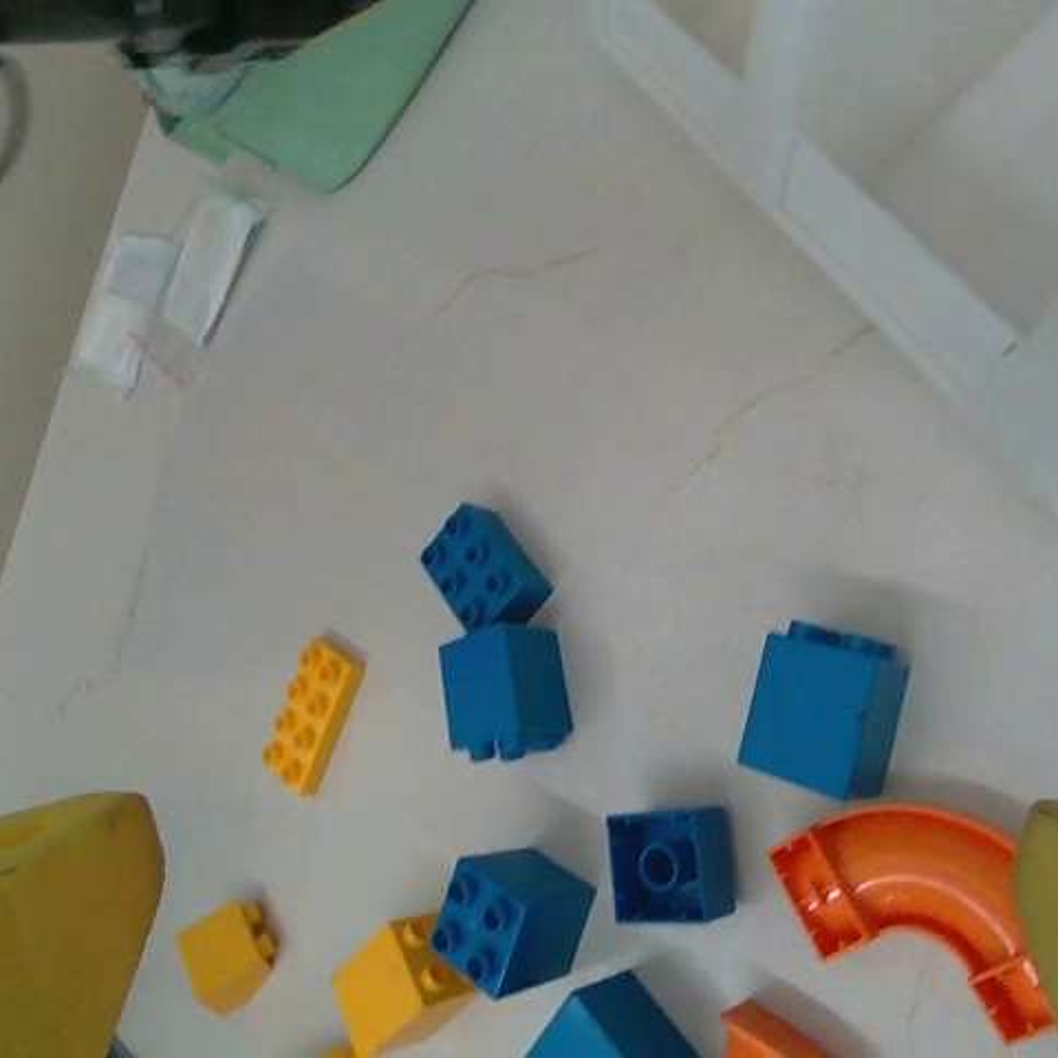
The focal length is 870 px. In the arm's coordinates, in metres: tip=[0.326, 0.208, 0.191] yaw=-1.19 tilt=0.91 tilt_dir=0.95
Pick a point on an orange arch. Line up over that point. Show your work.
Orange arch: at (880, 869)
Where the gripper would land: (956, 795)
Offset right in the image ≈ -0.018 m
Offset up in the image ≈ -0.019 m
Image right, in the arm's axes = (cos(yaw), sin(yaw)) = (cos(-1.19), sin(-1.19)) = (0.372, -0.928)
Image up, in the arm's axes = (-sin(yaw), cos(yaw)) = (0.928, 0.372)
Move = offset right × image right + offset up × image up = -0.018 × (0.372, -0.928) + (-0.019) × (0.928, 0.372) = (-0.024, 0.010) m
Target = tip + move = (0.326, 0.208) + (-0.024, 0.010) = (0.302, 0.218) m
Distance to move = √((-0.024)² + 0.010²) = 0.026 m
Lined up before the move (within 0.02 m)? 0.026 ≥ 0.02, so no
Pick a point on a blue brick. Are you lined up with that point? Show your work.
Blue brick: at (514, 913)
Where the gripper would land: (956, 795)
Offset right in the image ≈ -0.123 m
Offset up in the image ≈ -0.037 m
Image right, in the arm's axes = (cos(yaw), sin(yaw)) = (cos(-1.19), sin(-1.19)) = (0.372, -0.928)
Image up, in the arm's axes = (-sin(yaw), cos(yaw)) = (0.928, 0.372)
Move = offset right × image right + offset up × image up = -0.123 × (0.372, -0.928) + (-0.037) × (0.928, 0.372) = (-0.080, 0.100) m
Target = tip + move = (0.326, 0.208) + (-0.080, 0.100) = (0.246, 0.308) m
Distance to move = √((-0.080)² + 0.100²) = 0.128 m
Lined up (within 0.02 m)? 0.128 ≥ 0.02, so no
